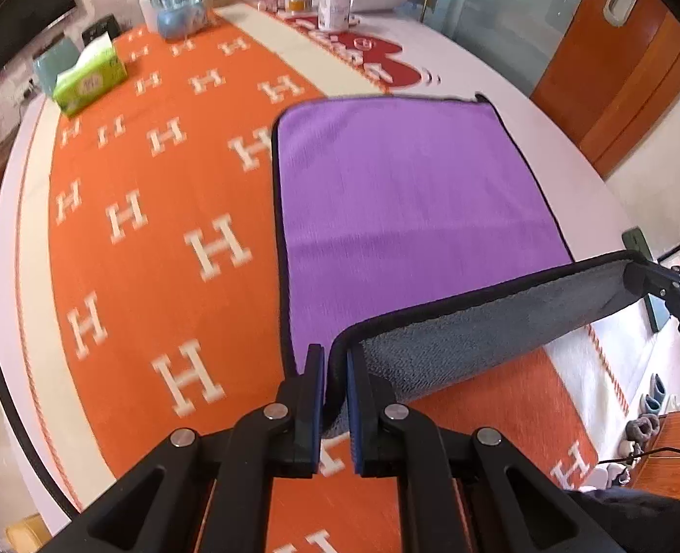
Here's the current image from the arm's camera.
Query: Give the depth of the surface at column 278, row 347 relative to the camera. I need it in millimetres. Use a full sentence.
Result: Along the camera's viewing axis, the surface at column 278, row 347 is 208 mm out.
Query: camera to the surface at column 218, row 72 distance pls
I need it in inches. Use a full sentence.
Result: The estimated depth of the surface at column 218, row 72 from the camera is 12.7 in.
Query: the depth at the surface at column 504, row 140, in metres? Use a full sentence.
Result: The surface at column 504, row 140 lies at roughly 0.301 m from the camera.
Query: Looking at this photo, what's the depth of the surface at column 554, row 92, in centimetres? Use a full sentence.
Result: The surface at column 554, row 92 sits 33.1 cm from the camera.
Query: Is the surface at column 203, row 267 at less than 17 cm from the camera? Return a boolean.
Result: false
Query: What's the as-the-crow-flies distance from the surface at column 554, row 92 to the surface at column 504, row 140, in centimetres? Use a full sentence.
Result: A string stretched from the surface at column 554, row 92 to the surface at column 504, row 140 would measure 21.1 cm.
